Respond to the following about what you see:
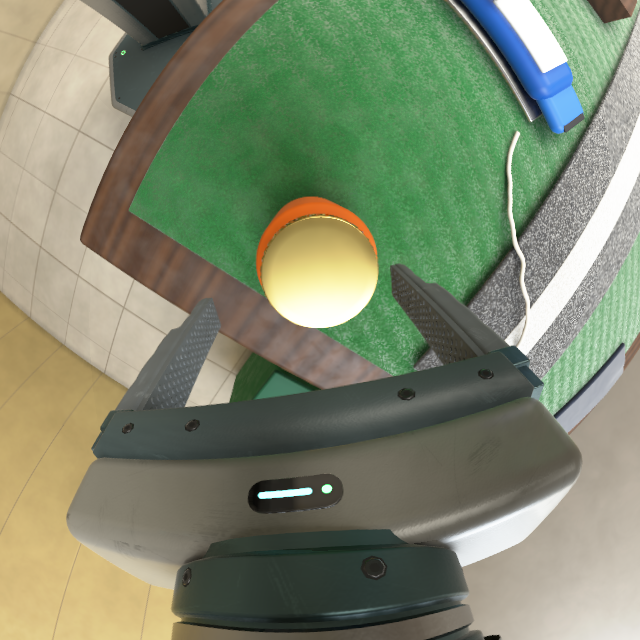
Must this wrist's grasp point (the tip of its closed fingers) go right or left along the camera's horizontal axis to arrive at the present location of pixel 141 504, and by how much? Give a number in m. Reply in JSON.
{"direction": "left", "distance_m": 0.028}

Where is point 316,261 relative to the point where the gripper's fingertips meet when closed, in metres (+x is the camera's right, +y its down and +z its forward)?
(0.010, -0.027, 0.014)

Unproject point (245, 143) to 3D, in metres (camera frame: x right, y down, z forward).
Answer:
(-0.097, -0.229, 0.325)

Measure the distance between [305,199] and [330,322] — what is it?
0.141 meters

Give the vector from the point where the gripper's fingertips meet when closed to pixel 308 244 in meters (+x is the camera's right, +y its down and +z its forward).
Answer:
(0.004, -0.039, 0.008)

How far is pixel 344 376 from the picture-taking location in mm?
504

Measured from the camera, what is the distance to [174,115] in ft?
0.981

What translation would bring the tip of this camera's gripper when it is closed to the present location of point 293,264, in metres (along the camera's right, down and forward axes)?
(-0.008, -0.025, 0.014)

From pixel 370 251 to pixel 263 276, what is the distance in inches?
3.36

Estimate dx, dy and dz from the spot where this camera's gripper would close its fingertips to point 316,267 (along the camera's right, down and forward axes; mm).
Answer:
(10, -23, 17)

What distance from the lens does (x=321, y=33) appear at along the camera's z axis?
25.8cm

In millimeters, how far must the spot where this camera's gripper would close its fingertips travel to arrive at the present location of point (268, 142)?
249

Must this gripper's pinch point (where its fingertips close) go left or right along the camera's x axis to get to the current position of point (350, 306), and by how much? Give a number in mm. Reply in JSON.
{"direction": "right", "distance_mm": 38}

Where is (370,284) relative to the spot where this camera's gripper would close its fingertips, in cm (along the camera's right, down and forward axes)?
(5.3, -1.1, 2.6)

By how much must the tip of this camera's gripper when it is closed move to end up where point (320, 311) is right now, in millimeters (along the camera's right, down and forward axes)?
(13, 10, 33)

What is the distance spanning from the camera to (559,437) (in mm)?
46

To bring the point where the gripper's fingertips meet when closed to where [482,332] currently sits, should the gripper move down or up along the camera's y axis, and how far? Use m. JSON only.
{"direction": "down", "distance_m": 0.022}

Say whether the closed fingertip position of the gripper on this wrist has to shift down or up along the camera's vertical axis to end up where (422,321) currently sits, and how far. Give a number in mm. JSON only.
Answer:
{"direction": "down", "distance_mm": 18}

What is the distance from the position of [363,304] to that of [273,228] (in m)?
0.098

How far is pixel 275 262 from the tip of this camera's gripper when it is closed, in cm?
3.6
